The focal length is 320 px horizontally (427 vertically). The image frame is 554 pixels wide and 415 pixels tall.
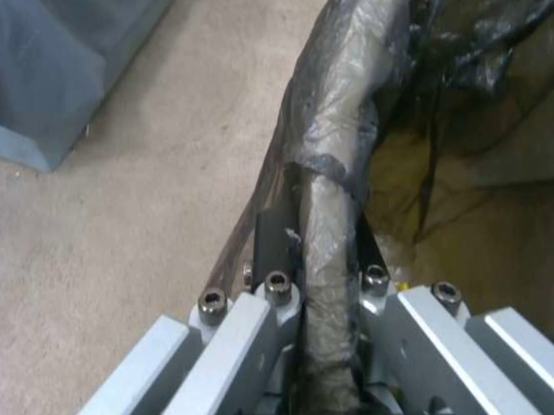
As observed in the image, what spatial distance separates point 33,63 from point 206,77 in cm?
38.1

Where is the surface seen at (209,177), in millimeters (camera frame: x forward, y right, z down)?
(607, -129, -43)

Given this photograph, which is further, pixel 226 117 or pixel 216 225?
pixel 226 117

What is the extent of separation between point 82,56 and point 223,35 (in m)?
0.43

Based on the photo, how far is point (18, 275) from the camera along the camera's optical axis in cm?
47.0

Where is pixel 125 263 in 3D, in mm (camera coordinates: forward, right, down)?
(505, -243, 68)

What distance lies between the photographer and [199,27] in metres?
0.82

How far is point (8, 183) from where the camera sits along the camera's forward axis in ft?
1.77

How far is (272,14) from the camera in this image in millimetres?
892

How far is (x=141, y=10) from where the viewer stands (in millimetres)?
626

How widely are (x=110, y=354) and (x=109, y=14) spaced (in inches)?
16.23

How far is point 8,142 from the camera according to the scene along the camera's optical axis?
1.733 ft

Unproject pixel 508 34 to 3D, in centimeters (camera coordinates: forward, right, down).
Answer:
(14.8, 10.4, -5.8)

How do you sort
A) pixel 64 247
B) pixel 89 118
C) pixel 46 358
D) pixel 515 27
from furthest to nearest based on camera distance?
1. pixel 89 118
2. pixel 64 247
3. pixel 46 358
4. pixel 515 27

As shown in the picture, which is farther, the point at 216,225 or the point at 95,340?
the point at 216,225

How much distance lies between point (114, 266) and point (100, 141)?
218mm

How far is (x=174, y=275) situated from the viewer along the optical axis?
50.8 cm

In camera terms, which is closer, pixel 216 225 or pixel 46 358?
pixel 46 358

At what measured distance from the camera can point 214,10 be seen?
0.87 m

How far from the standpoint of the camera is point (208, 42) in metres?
0.80

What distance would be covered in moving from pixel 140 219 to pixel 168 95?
24.9 cm

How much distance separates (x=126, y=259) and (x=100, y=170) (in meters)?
0.16

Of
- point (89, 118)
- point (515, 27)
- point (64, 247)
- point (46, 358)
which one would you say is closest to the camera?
point (515, 27)
